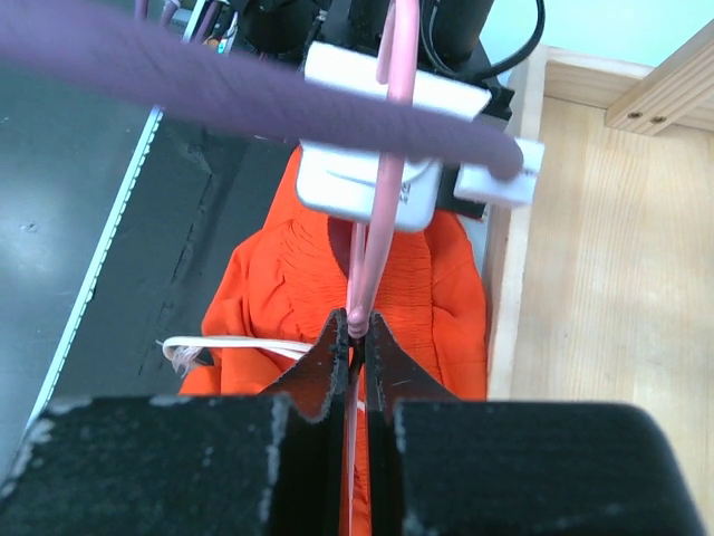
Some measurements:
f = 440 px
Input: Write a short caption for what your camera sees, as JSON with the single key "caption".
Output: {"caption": "A black gripper above bright orange fabric, with pink and purple tubing in view"}
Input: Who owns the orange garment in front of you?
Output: Can't tell from the photo.
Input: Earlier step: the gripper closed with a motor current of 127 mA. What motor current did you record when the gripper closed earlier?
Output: 127 mA
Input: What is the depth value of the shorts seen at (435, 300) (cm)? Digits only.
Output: 33.2
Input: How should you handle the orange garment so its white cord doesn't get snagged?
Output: Lift the fabric gently, keeping the cord clear.
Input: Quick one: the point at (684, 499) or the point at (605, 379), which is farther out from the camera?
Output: point at (605, 379)
